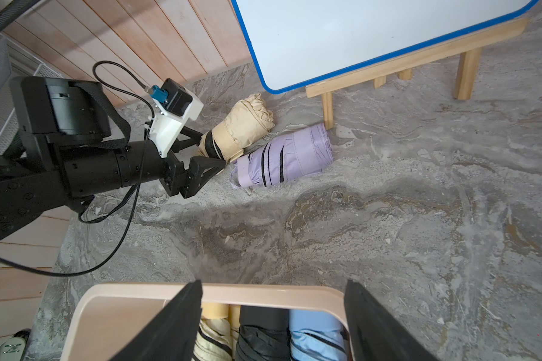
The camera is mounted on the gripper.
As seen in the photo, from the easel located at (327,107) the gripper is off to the left.
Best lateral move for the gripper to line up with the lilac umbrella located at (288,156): right.
